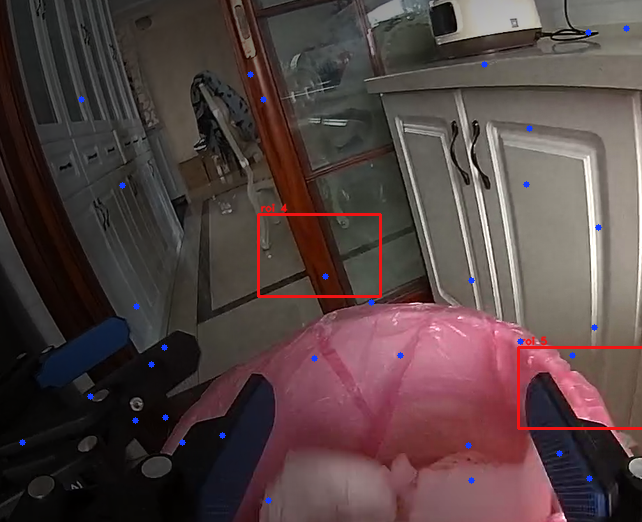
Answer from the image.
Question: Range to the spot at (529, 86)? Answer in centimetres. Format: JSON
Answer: {"result_cm": 50.8}

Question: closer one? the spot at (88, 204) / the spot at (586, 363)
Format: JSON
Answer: {"result": "spot at (586, 363)"}

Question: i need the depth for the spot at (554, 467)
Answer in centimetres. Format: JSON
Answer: {"result_cm": 8.6}

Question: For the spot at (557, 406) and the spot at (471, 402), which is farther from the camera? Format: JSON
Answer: {"result": "spot at (471, 402)"}

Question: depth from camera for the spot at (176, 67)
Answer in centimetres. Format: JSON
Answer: {"result_cm": 473.4}

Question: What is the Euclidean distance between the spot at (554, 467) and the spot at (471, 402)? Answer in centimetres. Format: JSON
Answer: {"result_cm": 19.2}

